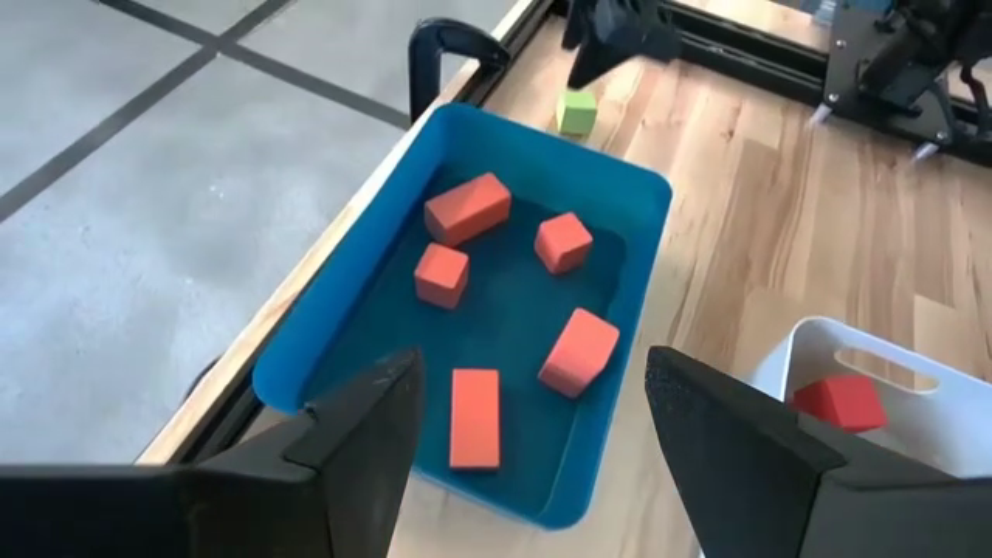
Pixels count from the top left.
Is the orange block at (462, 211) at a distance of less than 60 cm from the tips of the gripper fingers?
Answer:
Yes.
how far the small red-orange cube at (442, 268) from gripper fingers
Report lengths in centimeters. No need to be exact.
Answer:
24 cm.
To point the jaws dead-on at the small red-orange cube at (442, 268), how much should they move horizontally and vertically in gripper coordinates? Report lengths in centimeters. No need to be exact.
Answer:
Left 5 cm, down 5 cm.
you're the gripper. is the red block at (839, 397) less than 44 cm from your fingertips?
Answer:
Yes.
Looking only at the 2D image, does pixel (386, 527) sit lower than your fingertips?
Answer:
Yes.
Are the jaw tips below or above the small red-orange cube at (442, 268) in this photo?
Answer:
Below.
